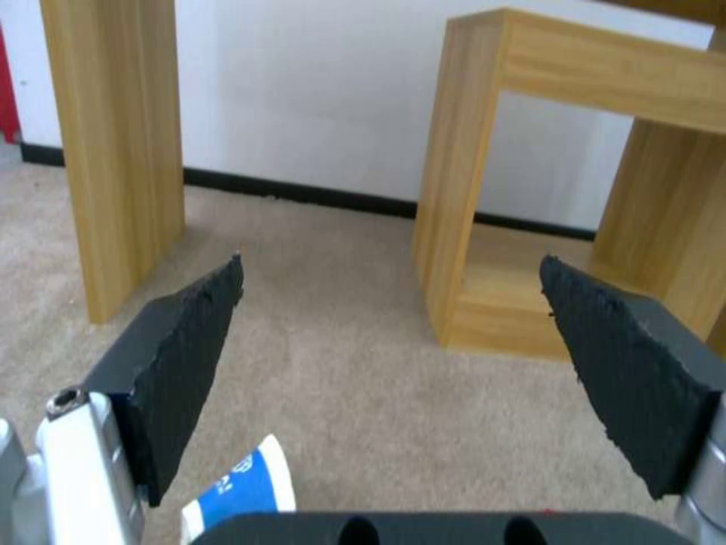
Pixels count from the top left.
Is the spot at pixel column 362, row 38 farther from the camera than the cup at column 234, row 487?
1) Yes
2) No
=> 1
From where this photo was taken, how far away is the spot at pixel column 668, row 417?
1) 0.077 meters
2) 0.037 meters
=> 1
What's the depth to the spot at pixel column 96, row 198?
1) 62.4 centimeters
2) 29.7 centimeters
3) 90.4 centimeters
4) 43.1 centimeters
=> 1
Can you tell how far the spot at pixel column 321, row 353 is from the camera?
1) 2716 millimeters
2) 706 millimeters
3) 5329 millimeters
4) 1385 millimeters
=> 2
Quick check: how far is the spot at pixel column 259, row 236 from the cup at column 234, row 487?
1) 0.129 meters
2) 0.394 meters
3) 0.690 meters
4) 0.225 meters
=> 3
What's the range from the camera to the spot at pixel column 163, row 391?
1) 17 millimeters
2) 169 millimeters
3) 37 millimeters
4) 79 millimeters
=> 4
